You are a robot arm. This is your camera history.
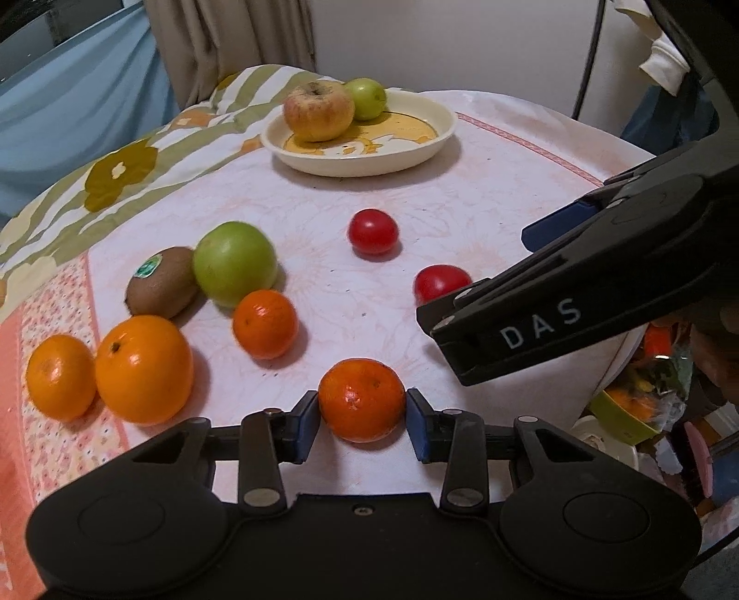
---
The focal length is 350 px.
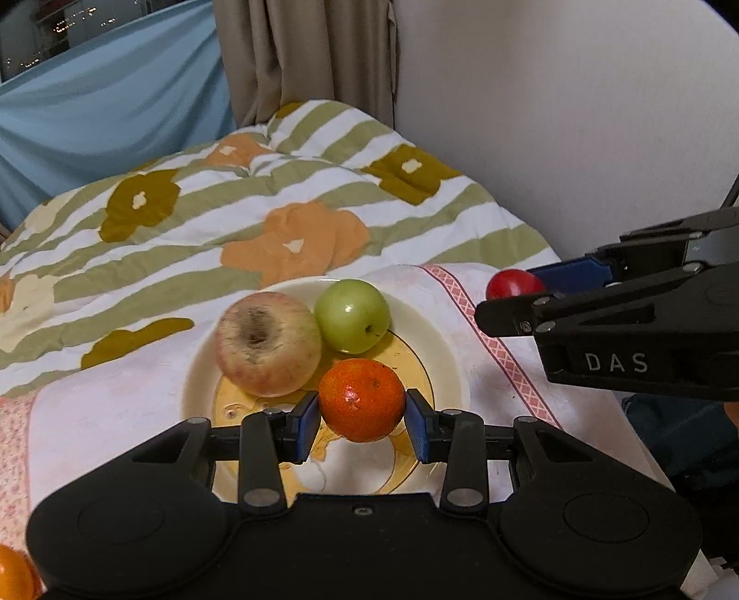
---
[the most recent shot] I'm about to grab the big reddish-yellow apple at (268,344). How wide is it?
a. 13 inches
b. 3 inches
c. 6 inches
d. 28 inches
b
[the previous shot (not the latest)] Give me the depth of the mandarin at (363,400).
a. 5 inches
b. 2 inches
a
